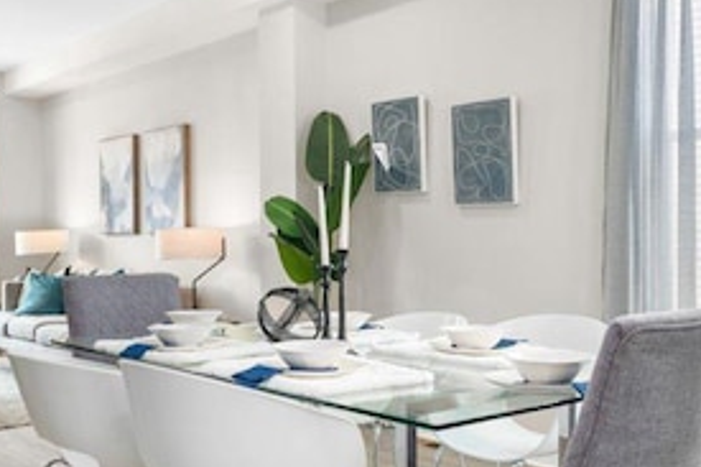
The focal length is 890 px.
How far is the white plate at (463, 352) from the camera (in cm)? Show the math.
Edges: (430, 349), (495, 353)
True span ≈ 16.9 cm
Apparent span = √((495 − 430)² + (353 − 349)²) = 65 px
Distance = focal length × true span / apparent span = 890 × 16.9 / 65 = 231.4 cm
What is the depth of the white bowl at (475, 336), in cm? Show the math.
Edges: (445, 336), (500, 336)
True span ≈ 14.5 cm
Apparent span = 500 − 445 = 55 px
Distance = focal length × true span / apparent span = 890 × 14.5 / 55 = 234.6 cm
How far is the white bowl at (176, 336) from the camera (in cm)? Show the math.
Edges: (151, 333), (211, 333)
True span ≈ 16.8 cm
Apparent span = 211 − 151 = 60 px
Distance = focal length × true span / apparent span = 890 × 16.8 / 60 = 249.2 cm
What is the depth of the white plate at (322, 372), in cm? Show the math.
Edges: (283, 374), (362, 366)
True span ≈ 18.3 cm
Apparent span = √((362 − 283)² + (374 − 366)²) = 79 px
Distance = focal length × true span / apparent span = 890 × 18.3 / 79 = 206.2 cm
